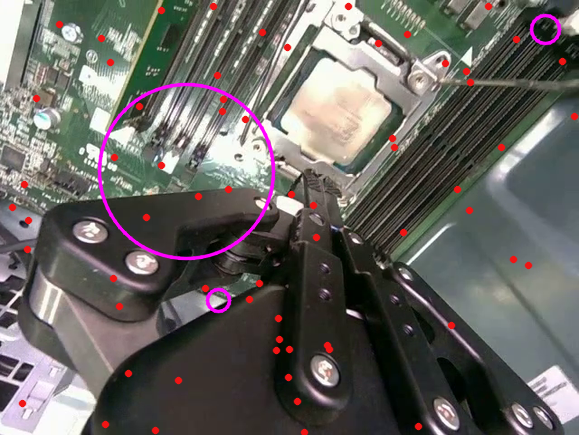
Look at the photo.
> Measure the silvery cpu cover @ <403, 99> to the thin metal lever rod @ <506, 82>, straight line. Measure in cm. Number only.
4.8
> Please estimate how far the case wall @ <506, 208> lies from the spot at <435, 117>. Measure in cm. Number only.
5.8
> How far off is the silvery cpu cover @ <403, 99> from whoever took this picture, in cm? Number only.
17.0
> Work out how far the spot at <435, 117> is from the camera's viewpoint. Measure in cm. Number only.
18.1
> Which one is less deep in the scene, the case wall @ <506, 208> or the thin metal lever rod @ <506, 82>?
thin metal lever rod
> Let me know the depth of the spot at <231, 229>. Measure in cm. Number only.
10.2
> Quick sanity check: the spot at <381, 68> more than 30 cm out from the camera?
no
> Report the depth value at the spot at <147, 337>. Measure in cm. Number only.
6.7
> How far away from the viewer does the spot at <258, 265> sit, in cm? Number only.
11.1
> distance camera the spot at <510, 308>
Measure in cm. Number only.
15.1
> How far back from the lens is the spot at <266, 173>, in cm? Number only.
19.6
